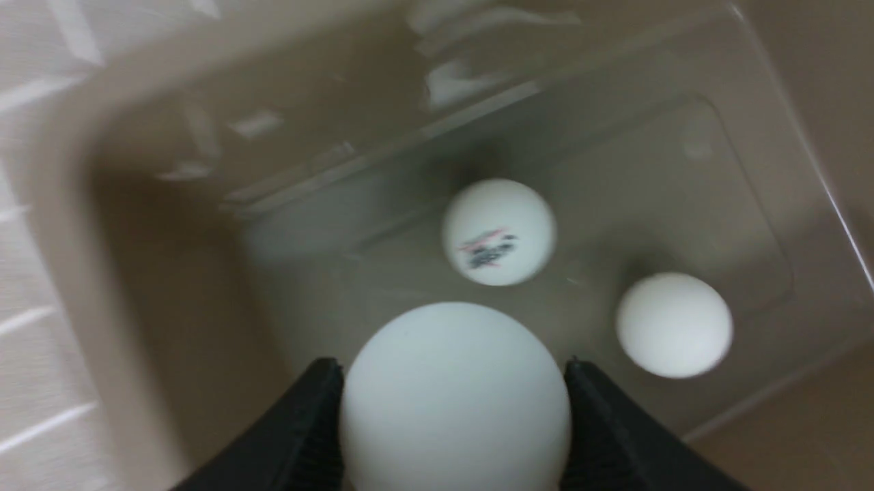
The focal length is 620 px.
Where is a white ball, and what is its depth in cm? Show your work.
Position in the image: (456, 406)
Opposite edges: (343, 396), (567, 396)
Apparent span = 567 - 343 = 224 px
True span ~ 3.8 cm
Distance = focal length * true span / apparent span = 620 * 3.8 / 224 = 10.5 cm
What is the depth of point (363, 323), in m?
0.240
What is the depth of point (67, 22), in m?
0.246
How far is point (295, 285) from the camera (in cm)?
23.8
